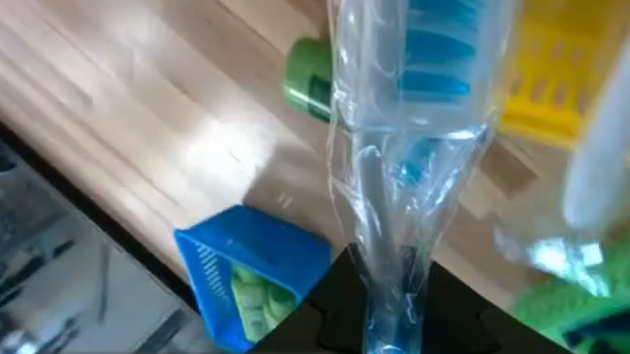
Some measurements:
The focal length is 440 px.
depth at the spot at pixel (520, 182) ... 8 inches
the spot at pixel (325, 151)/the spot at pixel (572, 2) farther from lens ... the spot at pixel (325, 151)
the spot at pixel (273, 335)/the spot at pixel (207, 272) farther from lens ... the spot at pixel (207, 272)
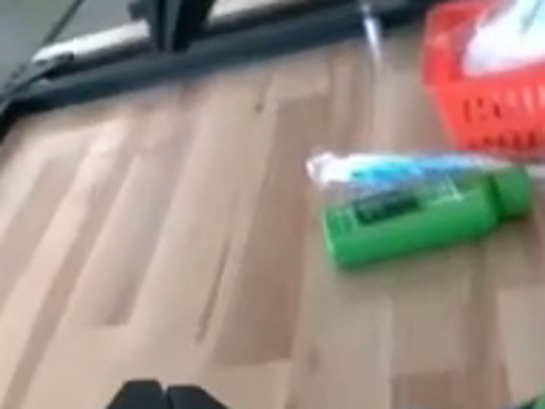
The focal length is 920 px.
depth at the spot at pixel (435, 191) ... 19 inches
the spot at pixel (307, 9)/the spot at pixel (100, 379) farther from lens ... the spot at pixel (307, 9)
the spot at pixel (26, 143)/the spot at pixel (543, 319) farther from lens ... the spot at pixel (26, 143)
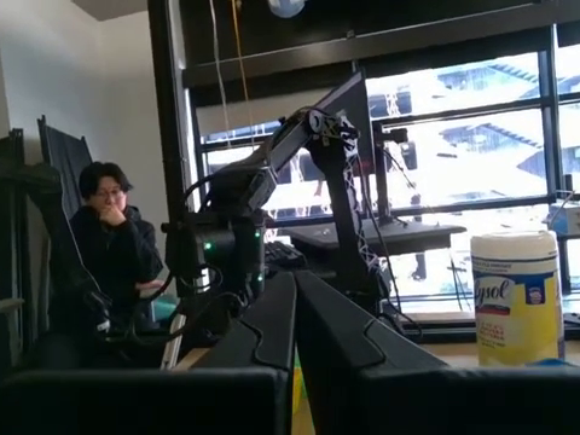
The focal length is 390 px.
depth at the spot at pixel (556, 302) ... 21 inches
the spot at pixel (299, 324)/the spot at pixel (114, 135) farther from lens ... the spot at pixel (114, 135)
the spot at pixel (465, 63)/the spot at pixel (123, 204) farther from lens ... the spot at pixel (465, 63)
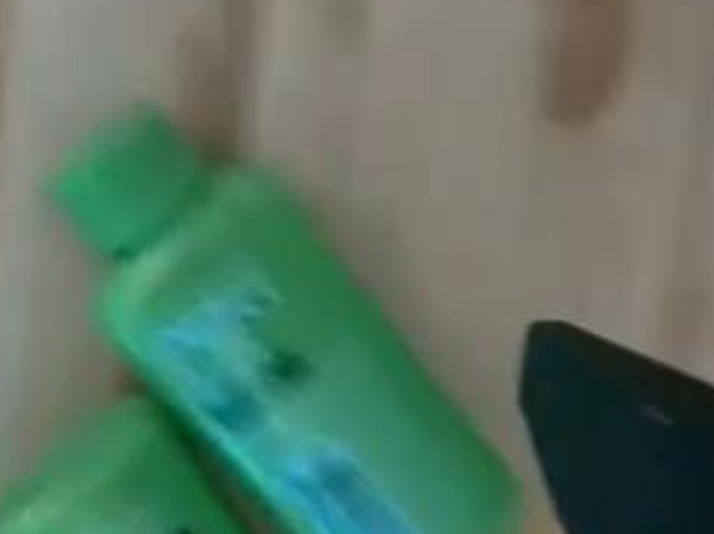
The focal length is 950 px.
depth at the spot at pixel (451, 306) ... 7 inches
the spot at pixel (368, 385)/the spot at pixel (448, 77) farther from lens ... the spot at pixel (448, 77)
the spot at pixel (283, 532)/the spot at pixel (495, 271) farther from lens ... the spot at pixel (495, 271)
